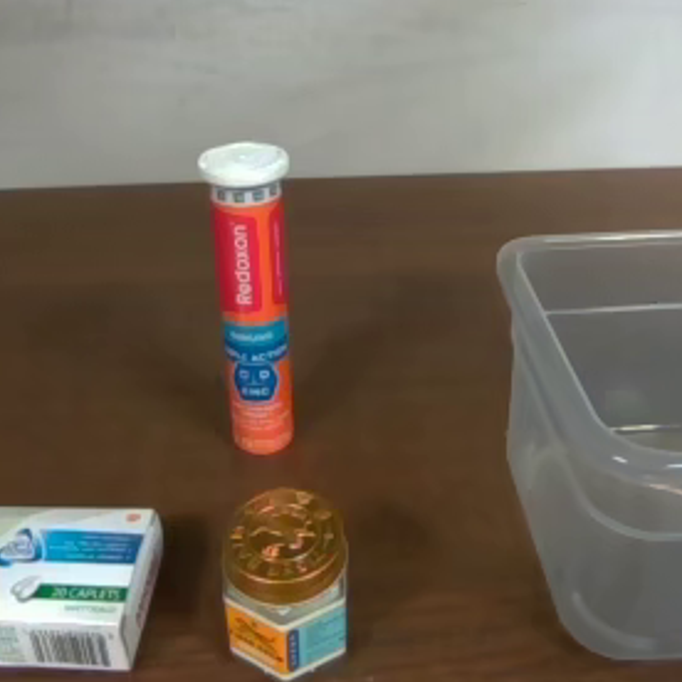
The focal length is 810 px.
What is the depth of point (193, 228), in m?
0.555
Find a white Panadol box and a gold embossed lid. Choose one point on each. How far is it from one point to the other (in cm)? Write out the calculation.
White Panadol box: pixel (45, 569), depth ≈ 26.6 cm
Gold embossed lid: pixel (287, 552), depth ≈ 24.6 cm
Difference in the image plane ≈ 8.3 cm
Depth difference = 26.6 - 24.6 = 2.0 cm
Distance = √(difference in the image plane² + depth difference²) = √(8.3² + 2.0²) = 8.5 cm
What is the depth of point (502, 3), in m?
0.570
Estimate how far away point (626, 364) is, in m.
0.345
